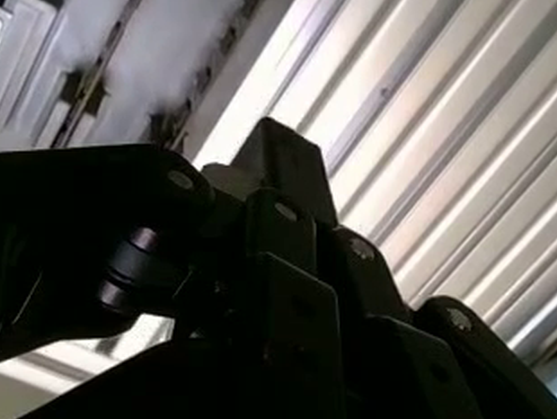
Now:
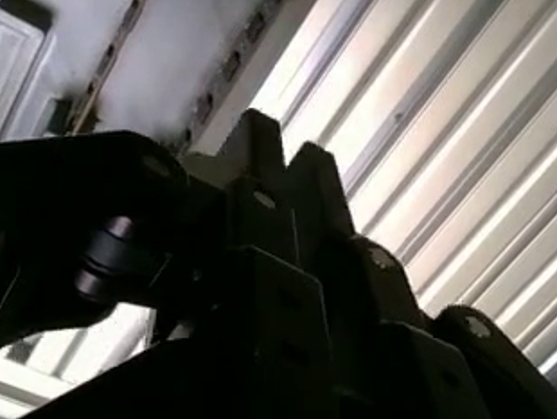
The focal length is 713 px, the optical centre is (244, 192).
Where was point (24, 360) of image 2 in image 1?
hidden
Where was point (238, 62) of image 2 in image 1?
[233, 36]
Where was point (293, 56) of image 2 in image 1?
[285, 33]
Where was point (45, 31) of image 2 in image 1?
[58, 8]
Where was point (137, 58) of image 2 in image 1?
[142, 34]
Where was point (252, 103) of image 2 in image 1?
[248, 77]
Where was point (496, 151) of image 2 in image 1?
[474, 124]
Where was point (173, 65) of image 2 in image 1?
[174, 41]
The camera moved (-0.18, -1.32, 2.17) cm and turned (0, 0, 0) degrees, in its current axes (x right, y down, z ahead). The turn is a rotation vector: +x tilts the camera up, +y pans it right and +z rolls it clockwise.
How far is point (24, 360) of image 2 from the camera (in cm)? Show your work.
Same point in image 1: hidden, so can't triangulate
Depth ≈ 31.7 cm
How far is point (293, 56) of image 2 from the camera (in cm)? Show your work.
Same point in image 1: (285, 33)
Lens distortion: small
With the camera's turn undone = (285, 33) rotated by (0, 0, 0) degrees = (285, 33)
Shift in y = 33 - 56 = -23 px
Pixels from centre = 33 - 192 = -159 px
Depth = (focal length × move down - pixels from centre × move ahead) / shift = (713 × (-1.32) - (-159) × 2.17) / (-23) = (-941.16 - (-345.03)) / (-23) = -596.13 / (-23) = 25.9 cm
